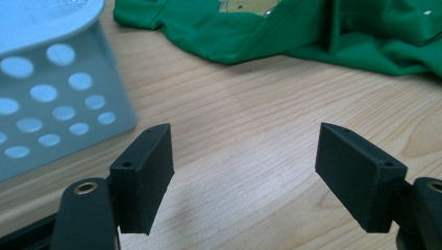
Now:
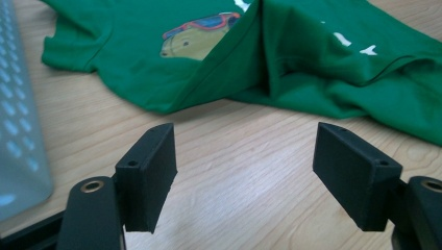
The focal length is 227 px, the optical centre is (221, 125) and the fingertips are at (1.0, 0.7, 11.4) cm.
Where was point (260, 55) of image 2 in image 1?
[325, 8]
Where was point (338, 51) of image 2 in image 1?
[401, 6]
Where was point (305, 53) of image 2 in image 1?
[368, 8]
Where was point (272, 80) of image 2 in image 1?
[334, 33]
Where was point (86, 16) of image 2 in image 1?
out of view
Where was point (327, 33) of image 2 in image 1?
out of view
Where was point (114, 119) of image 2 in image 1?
[181, 68]
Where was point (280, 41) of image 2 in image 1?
out of view
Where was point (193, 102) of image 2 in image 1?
[256, 54]
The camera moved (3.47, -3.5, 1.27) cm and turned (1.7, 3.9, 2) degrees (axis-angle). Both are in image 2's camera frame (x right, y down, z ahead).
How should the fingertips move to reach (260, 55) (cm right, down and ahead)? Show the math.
Match in image 1: (325, 8)
Lens distortion: small
With the camera's turn undone = (325, 8) rotated by (-1.7, -3.9, -2) degrees = (302, 16)
Shift in x = 302 - 260 = 42 px
Pixels from centre = 302 - 221 = 81 px
Depth = (focal length * move right - pixels from centre * move ahead) / shift = (227 * 3.47 - 81 * 1.27) / 42 = (787.69 - 102.87) / 42 = 684.82 / 42 = 16.3 cm
Right of the camera = (x - centre x) * depth / focal length = (260 - 221) * 16.3 / 227 = 2.8 cm
Down from the camera = (y - centre y) * depth / focal length = (55 - 125) * 16.3 / 227 = -5.0 cm
From the fingertips = (right, down, depth) - fingertips = (2.8, -5.0, 16.3) - (1.0, 0.7, 11.4) = (1.8, -5.7, 4.9) cm
If I closed now, would that point be between the fingertips? no
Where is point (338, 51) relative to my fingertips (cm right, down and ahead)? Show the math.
Match in image 1: (401, 6)
Lens distortion: small
With the camera's turn undone = (401, 6) rotated by (-1.7, -3.9, -2) degrees = (371, 14)
Shift in y = 14 - 51 = -37 px
Pixels from centre = 14 - 125 = -111 px
Depth = (focal length * move down - pixels from centre * move ahead) / shift = (227 * (-3.5) - (-111) * 1.27) / (-37) = (-794.5 - (-140.97)) / (-37) = -653.53 / (-37) = 17.7 cm
Right of the camera = (x - centre x) * depth / focal length = (338 - 221) * 17.7 / 227 = 9.1 cm
Down from the camera = (y - centre y) * depth / focal length = (51 - 125) * 17.7 / 227 = -5.8 cm
From the fingertips = (right, down, depth) - fingertips = (9.1, -5.8, 17.7) - (1.0, 0.7, 11.4) = (8.1, -6.5, 6.3) cm
If I closed now, would that point be between the fingertips? no
